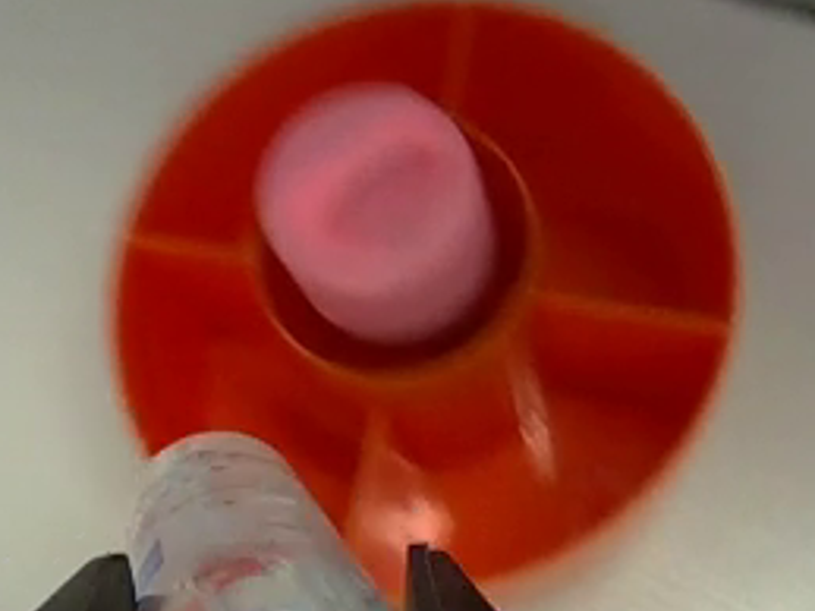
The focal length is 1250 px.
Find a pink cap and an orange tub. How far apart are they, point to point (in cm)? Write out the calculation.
Pink cap: at (379, 212), depth: about 22.3 cm
Orange tub: at (640, 177), depth: about 29.8 cm
Gap in the image plane: about 6.9 cm
Depth gap = 29.8 - 22.3 = 7.5 cm
Total distance = sqrt(gap in the image plane^2 + depth gap^2) = sqrt(6.9^2 + 7.5^2) = 10.2 cm
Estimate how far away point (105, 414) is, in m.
0.391
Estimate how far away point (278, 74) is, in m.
0.312
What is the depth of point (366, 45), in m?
0.312
